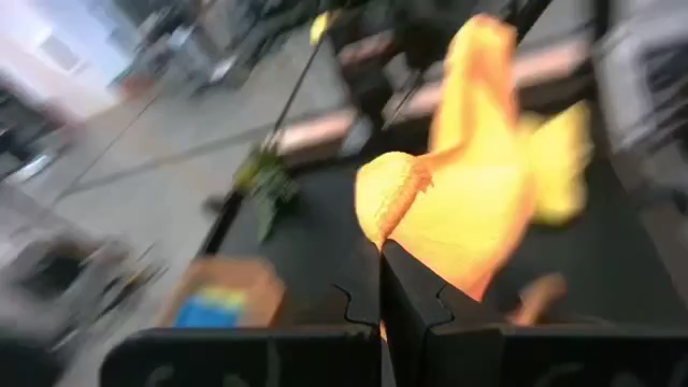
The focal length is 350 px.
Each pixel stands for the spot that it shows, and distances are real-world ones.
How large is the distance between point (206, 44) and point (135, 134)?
1598 millimetres

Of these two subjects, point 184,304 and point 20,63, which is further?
point 20,63

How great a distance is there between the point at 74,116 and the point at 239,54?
2464 millimetres

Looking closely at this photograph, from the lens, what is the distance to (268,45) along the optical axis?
4.780 meters

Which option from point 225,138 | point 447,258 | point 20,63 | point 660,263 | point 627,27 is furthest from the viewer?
point 20,63

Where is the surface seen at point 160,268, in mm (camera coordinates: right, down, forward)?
(-1289, 496, 2395)

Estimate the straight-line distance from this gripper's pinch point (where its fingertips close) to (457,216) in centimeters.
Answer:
5.4

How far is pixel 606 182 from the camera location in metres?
0.439

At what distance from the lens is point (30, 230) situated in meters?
2.503

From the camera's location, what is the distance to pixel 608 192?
428 millimetres

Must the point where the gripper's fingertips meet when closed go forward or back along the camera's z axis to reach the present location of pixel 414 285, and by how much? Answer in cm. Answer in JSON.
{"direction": "back", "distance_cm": 3.6}

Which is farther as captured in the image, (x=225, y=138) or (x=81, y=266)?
(x=225, y=138)

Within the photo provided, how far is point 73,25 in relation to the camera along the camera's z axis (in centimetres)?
443.5

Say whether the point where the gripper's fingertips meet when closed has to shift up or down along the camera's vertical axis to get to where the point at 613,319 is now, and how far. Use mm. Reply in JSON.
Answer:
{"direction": "down", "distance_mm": 103}

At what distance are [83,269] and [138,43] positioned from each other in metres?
3.486

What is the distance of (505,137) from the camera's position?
0.166m

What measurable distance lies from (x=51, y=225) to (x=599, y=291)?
138.80 inches

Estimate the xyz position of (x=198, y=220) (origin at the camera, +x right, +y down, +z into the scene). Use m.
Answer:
(-1.111, 0.182, 2.597)

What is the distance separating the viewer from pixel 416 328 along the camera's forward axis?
0.215 feet

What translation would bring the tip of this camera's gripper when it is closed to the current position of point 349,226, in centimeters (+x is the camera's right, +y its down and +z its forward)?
(-0.5, 3.2, 48.7)

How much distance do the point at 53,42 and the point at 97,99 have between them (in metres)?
0.787

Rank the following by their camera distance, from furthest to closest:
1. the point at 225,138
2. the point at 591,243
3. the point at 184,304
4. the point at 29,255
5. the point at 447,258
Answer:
the point at 225,138, the point at 29,255, the point at 184,304, the point at 591,243, the point at 447,258

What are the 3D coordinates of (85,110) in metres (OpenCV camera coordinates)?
(-3.673, -1.215, 4.835)

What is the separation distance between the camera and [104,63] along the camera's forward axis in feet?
15.459

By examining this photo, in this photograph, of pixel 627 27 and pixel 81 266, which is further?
pixel 81 266

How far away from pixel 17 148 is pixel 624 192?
5935mm

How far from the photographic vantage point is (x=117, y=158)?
4462 mm
